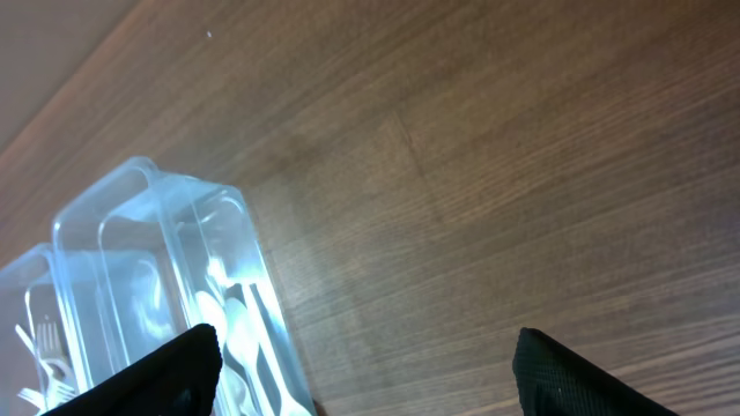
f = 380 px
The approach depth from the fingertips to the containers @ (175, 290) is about 23.6 cm.
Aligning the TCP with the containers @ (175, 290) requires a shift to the left.
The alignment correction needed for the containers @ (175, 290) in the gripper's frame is 19.6 cm left and 16.4 cm down.
